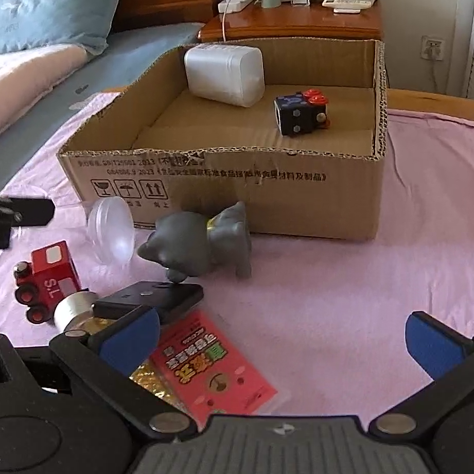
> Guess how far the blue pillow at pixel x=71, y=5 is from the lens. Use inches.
33.3
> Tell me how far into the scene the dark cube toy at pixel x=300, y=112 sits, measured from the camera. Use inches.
13.3
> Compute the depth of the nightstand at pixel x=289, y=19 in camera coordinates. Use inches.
35.4
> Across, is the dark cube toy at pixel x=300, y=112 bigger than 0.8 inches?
yep
